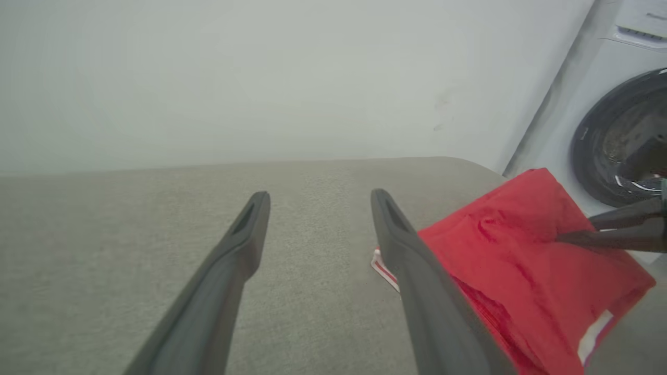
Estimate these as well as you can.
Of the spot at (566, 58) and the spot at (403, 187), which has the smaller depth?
the spot at (403, 187)
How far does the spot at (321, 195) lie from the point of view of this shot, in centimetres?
36.1cm
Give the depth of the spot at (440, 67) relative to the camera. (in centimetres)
71.9cm
